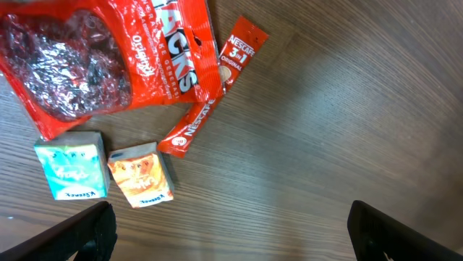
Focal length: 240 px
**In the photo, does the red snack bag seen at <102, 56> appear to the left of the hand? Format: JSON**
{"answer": true}

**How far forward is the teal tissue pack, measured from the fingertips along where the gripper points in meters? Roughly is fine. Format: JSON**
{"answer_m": 0.11}

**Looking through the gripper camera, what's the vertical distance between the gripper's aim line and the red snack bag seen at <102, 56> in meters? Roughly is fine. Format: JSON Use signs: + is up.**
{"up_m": 0.05}

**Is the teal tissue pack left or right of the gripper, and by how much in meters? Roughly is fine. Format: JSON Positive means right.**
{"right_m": -0.15}

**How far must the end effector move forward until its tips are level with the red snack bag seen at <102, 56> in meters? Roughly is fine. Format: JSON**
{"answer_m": 0.10}

